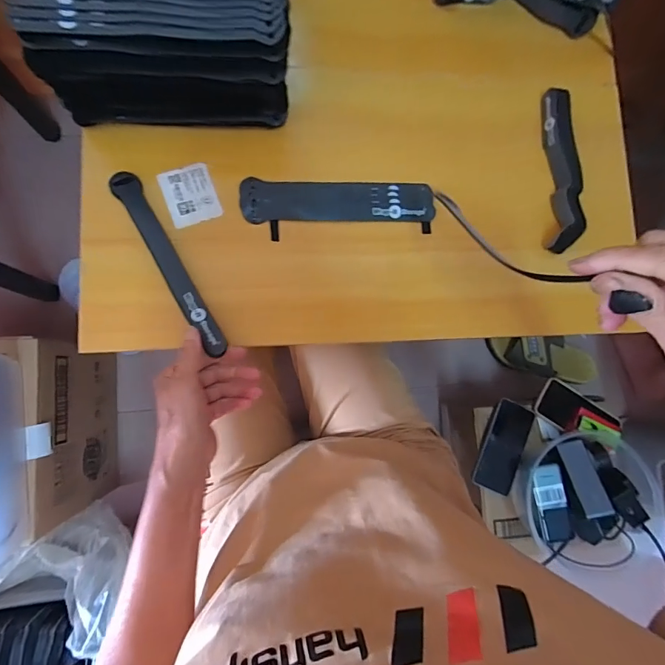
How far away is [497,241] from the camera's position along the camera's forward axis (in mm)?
513

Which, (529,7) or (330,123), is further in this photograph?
(330,123)

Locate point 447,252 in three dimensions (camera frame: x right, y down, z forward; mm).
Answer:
(125, -86, 450)

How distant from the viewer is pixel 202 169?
421mm

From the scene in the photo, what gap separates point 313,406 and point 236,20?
40.0 centimetres

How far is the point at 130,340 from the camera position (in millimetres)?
394

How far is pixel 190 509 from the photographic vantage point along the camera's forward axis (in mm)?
333

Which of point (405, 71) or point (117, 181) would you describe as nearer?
point (117, 181)

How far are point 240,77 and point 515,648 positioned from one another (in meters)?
0.43

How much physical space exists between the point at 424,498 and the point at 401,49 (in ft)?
2.03

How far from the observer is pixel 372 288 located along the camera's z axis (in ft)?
1.49

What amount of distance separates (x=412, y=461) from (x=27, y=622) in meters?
0.62

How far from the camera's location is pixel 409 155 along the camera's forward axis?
0.64 meters

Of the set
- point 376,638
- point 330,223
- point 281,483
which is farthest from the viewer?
point 330,223

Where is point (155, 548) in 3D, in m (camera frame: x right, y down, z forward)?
(-0.132, 0.162, 0.311)

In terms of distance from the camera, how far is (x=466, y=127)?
1.958 ft

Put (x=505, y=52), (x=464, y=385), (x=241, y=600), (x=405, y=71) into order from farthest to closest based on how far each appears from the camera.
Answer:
(x=464, y=385)
(x=405, y=71)
(x=505, y=52)
(x=241, y=600)

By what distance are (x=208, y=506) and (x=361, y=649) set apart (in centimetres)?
30.3

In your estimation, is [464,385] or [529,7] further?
[464,385]

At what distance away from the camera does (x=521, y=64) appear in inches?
21.17

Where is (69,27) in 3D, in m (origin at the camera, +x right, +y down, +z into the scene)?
(-0.193, -0.225, 0.305)

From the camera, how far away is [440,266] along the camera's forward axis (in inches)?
17.89

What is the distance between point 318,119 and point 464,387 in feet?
2.24
